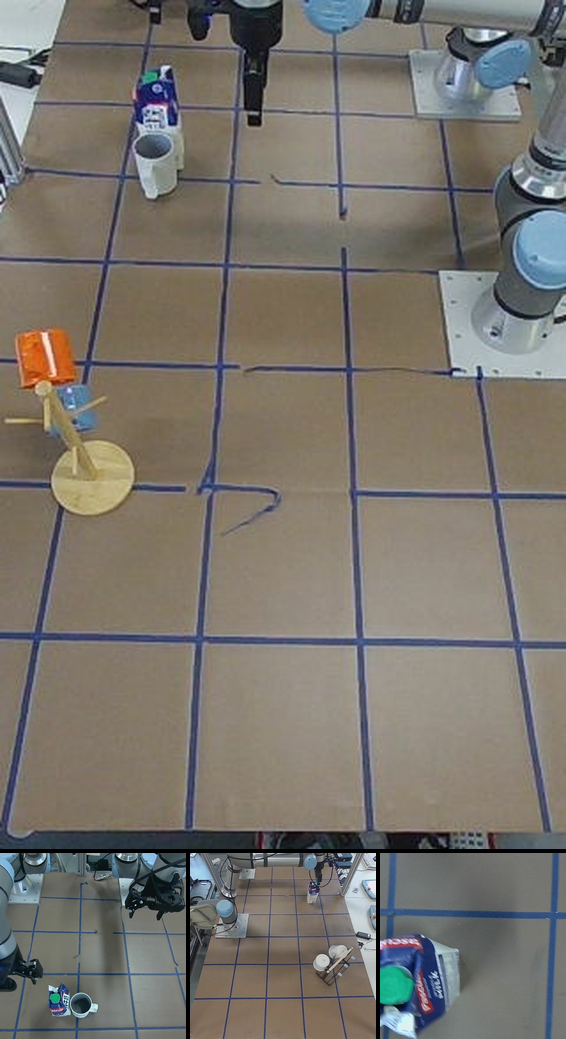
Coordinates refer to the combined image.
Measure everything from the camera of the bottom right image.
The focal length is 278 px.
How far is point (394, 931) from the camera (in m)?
0.418
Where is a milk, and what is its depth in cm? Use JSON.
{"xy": [409, 988], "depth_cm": 22.3}
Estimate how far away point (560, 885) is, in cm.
41.9
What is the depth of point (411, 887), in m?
0.417
